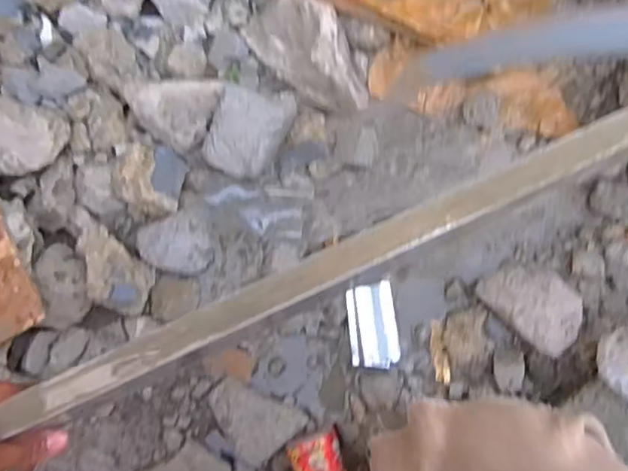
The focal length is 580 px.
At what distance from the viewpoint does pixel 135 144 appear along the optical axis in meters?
0.715

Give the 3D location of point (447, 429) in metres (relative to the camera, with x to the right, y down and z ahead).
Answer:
(0.062, 0.088, 0.266)

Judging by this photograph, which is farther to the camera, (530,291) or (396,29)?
(396,29)

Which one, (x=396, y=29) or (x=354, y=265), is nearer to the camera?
(x=354, y=265)

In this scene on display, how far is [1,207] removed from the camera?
649 mm

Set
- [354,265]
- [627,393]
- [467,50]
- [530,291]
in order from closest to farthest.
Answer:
[354,265] < [627,393] < [530,291] < [467,50]

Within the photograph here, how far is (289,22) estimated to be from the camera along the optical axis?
2.260 ft

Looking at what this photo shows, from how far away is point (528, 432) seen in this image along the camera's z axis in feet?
0.854

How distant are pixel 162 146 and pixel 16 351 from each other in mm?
297

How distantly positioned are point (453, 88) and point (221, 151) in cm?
30.4

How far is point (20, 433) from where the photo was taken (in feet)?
1.421

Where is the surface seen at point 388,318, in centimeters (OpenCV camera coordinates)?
(8.9, 9.5, 67.1)

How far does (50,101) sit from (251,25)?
0.871 feet

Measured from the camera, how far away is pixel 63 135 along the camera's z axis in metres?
0.704

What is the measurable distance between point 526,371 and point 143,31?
25.06 inches

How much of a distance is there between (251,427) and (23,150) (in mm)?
414

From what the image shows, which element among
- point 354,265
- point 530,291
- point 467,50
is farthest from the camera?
point 467,50

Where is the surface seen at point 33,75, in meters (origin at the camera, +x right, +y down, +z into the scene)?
(-0.335, -0.195, 0.705)

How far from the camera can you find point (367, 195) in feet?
2.327

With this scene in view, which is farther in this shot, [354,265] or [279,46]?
[279,46]

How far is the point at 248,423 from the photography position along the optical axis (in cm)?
66.4

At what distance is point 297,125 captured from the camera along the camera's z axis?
2.342 ft

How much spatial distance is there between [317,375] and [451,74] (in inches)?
16.19
